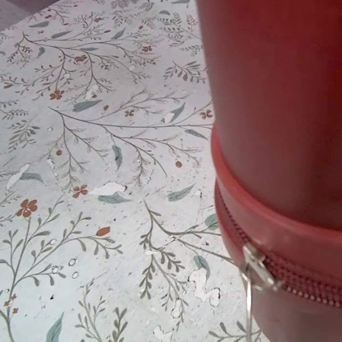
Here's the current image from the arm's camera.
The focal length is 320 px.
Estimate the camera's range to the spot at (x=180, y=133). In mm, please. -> ~343 mm
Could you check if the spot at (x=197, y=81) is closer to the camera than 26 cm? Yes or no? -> no
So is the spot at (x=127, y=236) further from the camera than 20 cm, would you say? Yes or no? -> yes
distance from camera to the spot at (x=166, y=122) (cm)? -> ~36.2 cm
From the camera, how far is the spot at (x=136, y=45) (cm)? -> ~49.1 cm
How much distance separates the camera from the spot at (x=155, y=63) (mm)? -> ~448 mm
